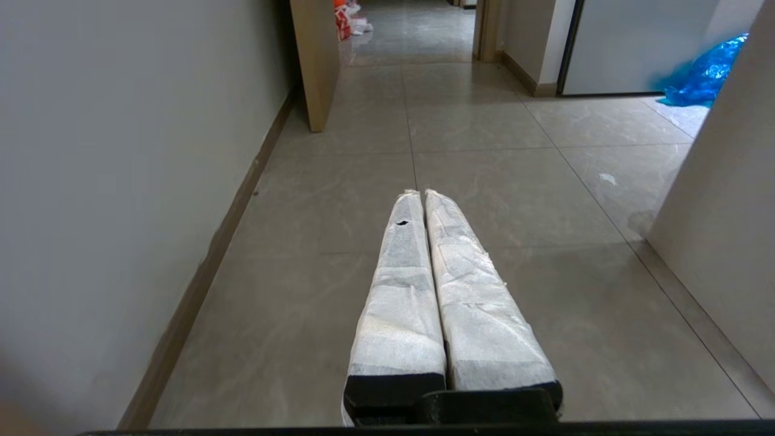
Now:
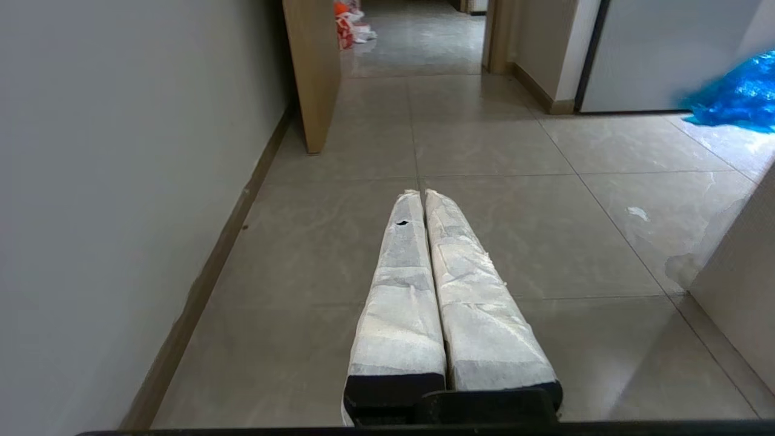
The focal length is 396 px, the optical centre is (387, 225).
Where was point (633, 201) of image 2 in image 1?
[604, 169]
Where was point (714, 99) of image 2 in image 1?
[684, 81]
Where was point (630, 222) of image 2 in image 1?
[600, 186]
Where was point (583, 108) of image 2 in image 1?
[565, 91]
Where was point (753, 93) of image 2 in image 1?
[718, 75]
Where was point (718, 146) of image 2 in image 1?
[686, 123]
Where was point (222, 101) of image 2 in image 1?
[236, 79]
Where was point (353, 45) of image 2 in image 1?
[351, 36]
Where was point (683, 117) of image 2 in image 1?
[656, 99]
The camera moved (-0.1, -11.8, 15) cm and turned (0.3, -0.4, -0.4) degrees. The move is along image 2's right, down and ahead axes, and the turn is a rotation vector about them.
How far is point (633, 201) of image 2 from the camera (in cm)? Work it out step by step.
Same point in image 1: (604, 169)
Lens distortion: small
With the camera's turn undone = (604, 169) rotated by (-0.3, 0.4, 0.4) degrees = (608, 172)
Parallax in y = 172 − 201 = -29 px
Pixels from centre = 172 − 225 = -53 px
Depth = (focal length × move down − pixels from centre × move ahead) / parallax = (396 × (-11.8) − (-53) × 15) / (-29) = (-4672.8 − (-795)) / (-29) = -3877.8 / (-29) = 133.7 cm
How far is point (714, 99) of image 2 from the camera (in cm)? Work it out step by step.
Same point in image 1: (684, 81)
Lens distortion: small
With the camera's turn undone = (684, 81) rotated by (-0.3, 0.4, 0.4) degrees = (689, 85)
Parallax in x = 689 − 714 = -25 px
Pixels from centre = 689 − 387 = 302 px
Depth = (focal length × move right − pixels from centre × move ahead) / parallax = (396 × (-0.1) − 302 × 15) / (-25) = (-39.6 − 4530) / (-25) = -4569.6 / (-25) = 182.8 cm
